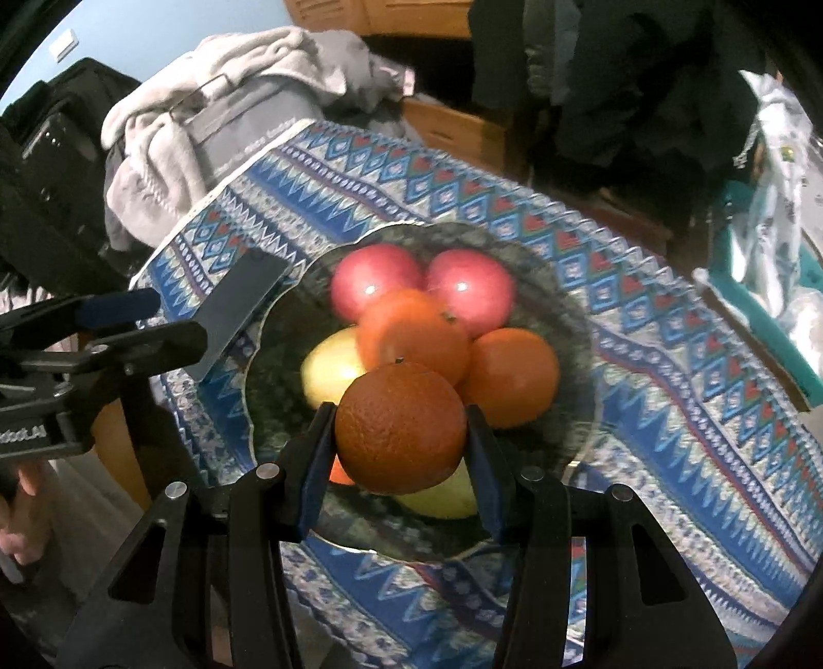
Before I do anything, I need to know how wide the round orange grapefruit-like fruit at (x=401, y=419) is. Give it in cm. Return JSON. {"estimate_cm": 4.4}
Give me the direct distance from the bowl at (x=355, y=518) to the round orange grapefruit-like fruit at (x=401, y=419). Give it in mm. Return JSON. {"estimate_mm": 148}
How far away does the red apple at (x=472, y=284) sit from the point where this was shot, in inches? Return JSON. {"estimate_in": 7.5}
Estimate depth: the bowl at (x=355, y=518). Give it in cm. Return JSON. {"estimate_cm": 19.6}
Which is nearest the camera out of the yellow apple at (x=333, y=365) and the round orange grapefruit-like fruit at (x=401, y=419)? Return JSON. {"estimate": "round orange grapefruit-like fruit"}
